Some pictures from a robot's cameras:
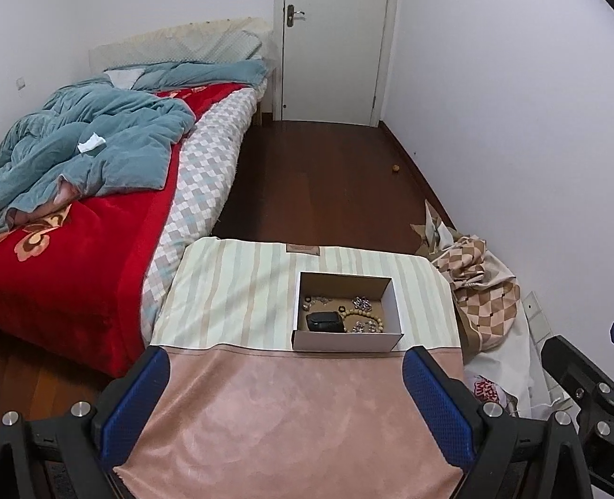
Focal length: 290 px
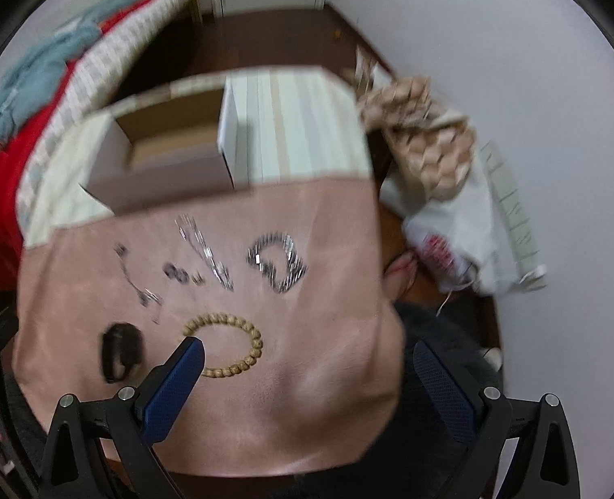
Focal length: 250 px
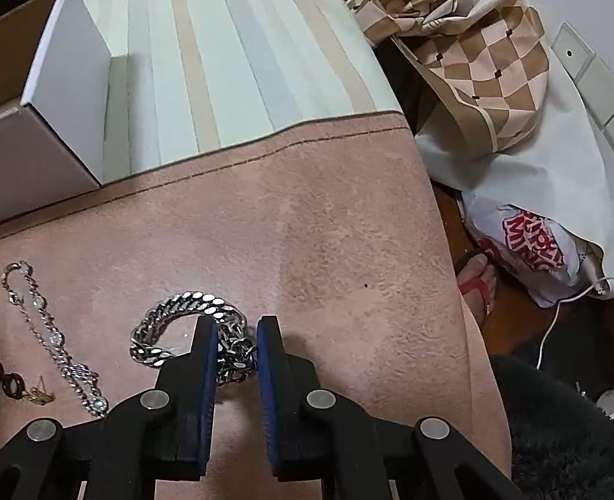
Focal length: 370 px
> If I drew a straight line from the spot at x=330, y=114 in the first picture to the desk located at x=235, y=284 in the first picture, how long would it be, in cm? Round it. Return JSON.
{"result_cm": 221}
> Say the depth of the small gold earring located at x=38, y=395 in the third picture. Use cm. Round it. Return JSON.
{"result_cm": 13}
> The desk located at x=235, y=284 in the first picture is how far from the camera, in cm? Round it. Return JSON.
{"result_cm": 56}
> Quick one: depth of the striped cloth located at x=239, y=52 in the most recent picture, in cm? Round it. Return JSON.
{"result_cm": 20}
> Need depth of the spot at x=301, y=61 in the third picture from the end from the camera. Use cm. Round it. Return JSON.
{"result_cm": 198}
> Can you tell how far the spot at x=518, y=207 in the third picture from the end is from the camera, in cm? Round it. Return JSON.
{"result_cm": 89}
